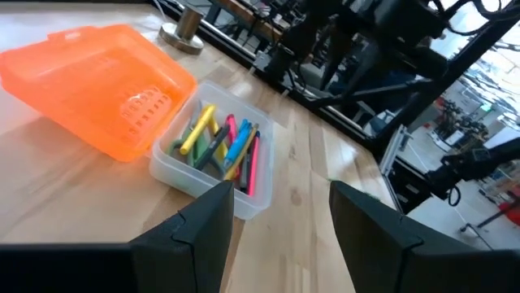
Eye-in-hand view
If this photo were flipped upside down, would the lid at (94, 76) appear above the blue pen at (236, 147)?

no

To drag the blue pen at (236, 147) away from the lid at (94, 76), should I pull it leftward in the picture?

no

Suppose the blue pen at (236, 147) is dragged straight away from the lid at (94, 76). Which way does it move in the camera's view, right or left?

right

